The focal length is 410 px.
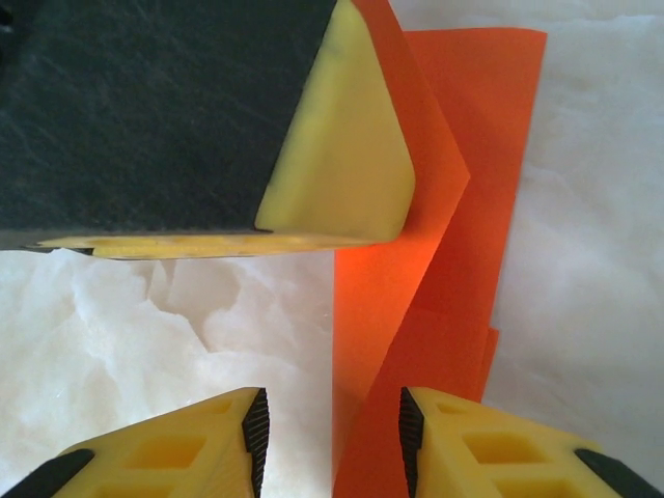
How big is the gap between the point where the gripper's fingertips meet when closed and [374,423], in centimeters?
2.6

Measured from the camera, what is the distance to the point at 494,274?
0.381 feet

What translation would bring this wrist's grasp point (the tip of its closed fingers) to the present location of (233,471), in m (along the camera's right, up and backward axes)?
(-0.017, -0.002, 0.024)

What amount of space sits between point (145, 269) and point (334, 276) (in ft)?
0.245

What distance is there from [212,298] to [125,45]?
4.10 inches

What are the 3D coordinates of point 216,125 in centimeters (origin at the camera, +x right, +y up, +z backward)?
(-1.4, 1.6, -5.0)

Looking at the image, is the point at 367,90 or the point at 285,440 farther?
the point at 285,440

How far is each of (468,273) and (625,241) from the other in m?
0.042

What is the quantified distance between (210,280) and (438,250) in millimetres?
79

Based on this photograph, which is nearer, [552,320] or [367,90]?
[367,90]

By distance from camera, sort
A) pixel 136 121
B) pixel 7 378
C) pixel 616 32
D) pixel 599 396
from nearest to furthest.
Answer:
1. pixel 136 121
2. pixel 599 396
3. pixel 616 32
4. pixel 7 378

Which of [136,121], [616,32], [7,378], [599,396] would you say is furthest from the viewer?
[7,378]

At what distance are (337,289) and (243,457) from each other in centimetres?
5.9

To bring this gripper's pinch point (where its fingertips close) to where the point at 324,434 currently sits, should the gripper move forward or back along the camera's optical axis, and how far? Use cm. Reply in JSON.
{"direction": "forward", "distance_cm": 2.6}

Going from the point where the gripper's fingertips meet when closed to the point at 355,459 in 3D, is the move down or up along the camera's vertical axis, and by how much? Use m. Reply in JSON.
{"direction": "down", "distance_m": 0.022}

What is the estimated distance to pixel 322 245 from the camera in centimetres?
7.5

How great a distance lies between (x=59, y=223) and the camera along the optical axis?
1.80 inches

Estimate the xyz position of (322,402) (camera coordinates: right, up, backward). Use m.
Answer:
(-0.003, -0.044, -0.122)

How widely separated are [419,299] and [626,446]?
61 millimetres

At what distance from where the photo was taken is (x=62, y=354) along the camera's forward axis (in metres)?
0.154

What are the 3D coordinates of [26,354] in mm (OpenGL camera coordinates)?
(-121, -40, -160)

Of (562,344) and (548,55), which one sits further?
(548,55)

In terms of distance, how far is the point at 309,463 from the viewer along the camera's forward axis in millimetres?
118

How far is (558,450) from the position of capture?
0.063m

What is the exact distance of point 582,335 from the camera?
0.350 feet

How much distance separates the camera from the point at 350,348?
0.118 metres

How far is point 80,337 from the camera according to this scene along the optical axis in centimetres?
15.4
